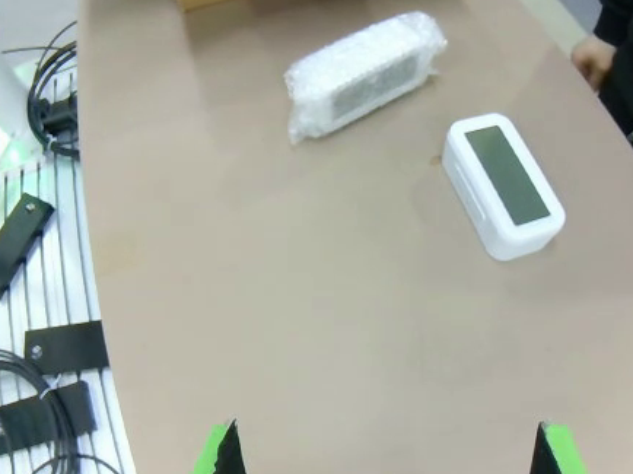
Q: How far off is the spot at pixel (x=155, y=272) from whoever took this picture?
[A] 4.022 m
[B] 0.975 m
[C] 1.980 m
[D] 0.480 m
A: [D]
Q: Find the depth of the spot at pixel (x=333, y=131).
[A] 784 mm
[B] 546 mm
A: [B]
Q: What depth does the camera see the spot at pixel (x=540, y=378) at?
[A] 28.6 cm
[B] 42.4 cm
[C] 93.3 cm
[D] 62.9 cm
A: [B]
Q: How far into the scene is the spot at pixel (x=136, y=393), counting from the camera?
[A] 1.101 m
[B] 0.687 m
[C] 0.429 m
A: [C]
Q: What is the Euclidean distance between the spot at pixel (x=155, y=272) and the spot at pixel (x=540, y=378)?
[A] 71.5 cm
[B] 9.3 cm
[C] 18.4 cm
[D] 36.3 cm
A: [D]
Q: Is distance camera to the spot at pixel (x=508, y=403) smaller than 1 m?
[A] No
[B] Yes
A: [B]
